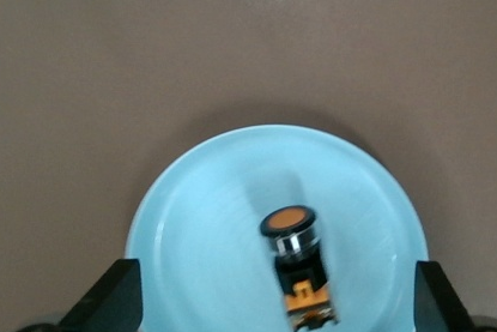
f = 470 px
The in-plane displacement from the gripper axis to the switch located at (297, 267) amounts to 5 mm right and 36 mm down.
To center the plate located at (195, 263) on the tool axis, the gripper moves 62 mm left and 48 mm down.
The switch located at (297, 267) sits 264 mm from the camera.
